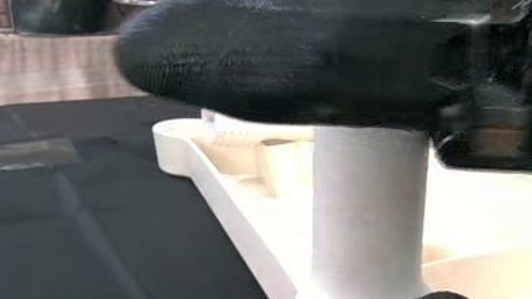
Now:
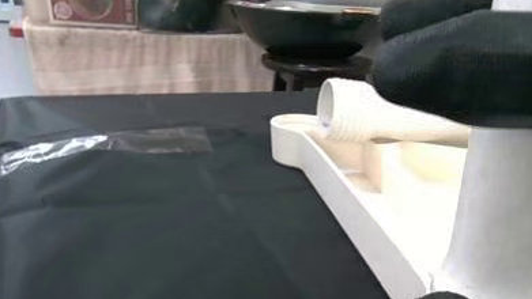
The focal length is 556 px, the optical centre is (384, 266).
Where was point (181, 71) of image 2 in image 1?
[71, 76]
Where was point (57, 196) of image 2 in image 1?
out of view
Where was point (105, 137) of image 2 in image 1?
out of view
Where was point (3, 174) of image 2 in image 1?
out of view
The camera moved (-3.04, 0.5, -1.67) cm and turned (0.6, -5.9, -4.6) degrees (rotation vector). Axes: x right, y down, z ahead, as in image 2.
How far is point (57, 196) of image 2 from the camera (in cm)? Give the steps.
Match in image 1: out of view, so can't triangulate
Depth by eye ≈ 32.3 cm
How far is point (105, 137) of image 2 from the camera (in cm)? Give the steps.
Match in image 1: out of view, so can't triangulate
Depth by eye ≈ 40.0 cm
